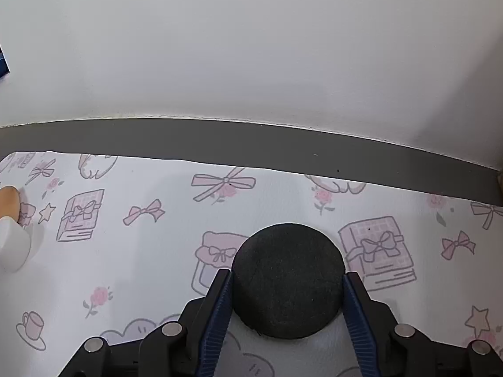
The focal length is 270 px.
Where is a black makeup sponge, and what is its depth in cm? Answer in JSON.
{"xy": [287, 271], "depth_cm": 10.8}
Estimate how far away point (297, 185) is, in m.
0.164
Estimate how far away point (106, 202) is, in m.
0.154
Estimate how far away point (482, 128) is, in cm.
15.9
